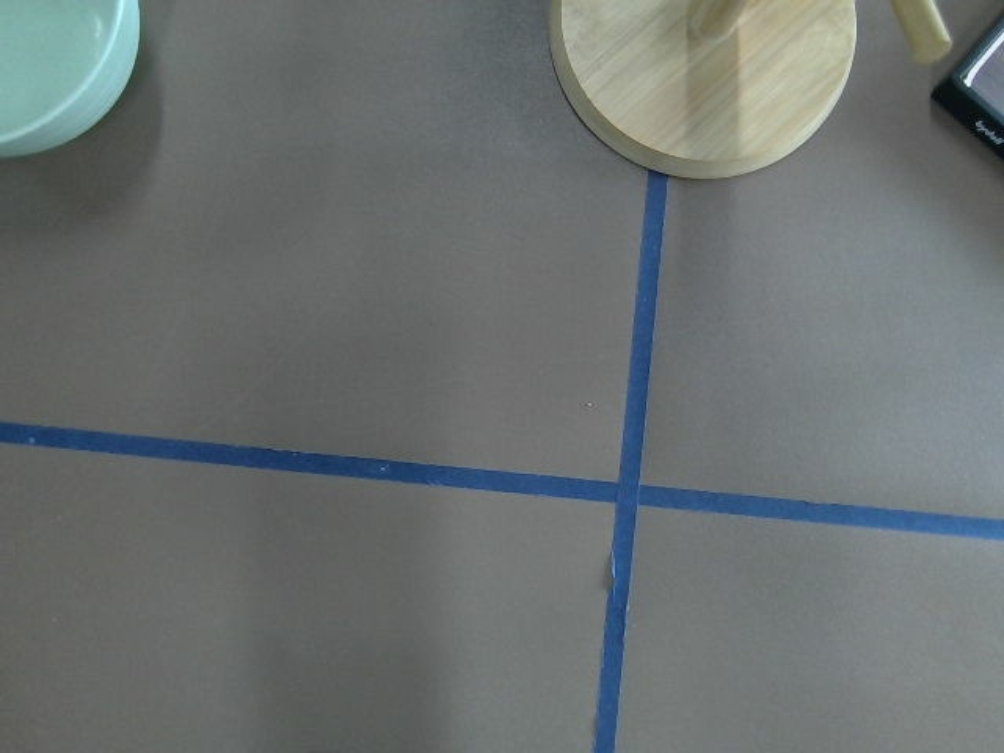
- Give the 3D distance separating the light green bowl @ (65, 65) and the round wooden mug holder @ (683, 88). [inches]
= 11.8
